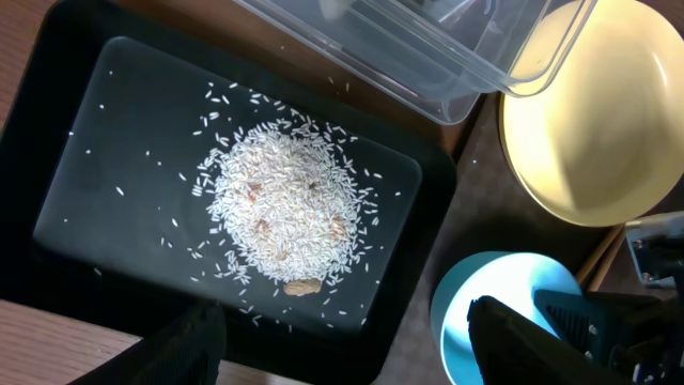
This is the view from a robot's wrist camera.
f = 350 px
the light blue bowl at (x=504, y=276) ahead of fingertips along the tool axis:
142 mm.
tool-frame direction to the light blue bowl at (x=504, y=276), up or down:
Down.
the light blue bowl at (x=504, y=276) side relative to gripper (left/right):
Right.
